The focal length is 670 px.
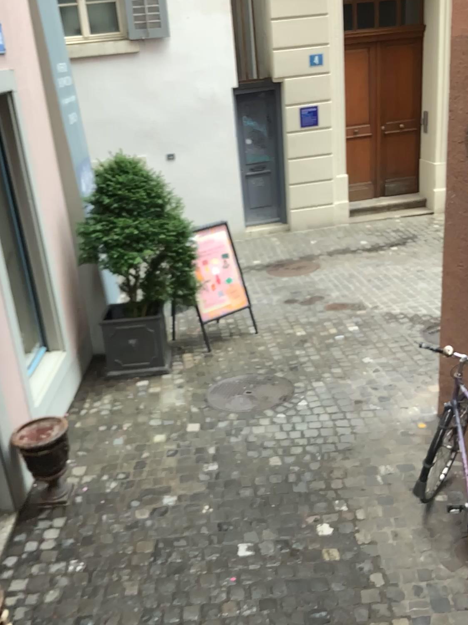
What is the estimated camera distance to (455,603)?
125 inches

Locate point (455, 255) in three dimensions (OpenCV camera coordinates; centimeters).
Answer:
(123, -32, 373)

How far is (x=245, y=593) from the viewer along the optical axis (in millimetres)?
3355

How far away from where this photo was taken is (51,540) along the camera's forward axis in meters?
3.87

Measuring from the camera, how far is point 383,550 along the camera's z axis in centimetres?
355

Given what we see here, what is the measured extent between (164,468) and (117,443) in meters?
0.53

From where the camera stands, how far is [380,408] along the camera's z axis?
4.86 metres

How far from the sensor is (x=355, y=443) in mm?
4491

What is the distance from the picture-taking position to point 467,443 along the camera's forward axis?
354 cm

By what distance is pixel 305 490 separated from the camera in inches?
161

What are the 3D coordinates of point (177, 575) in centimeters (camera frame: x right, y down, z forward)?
(-30, 138, 352)

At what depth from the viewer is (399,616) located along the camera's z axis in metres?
3.13

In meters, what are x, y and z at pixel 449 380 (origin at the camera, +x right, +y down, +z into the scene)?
(1.32, 0.42, 4.11)
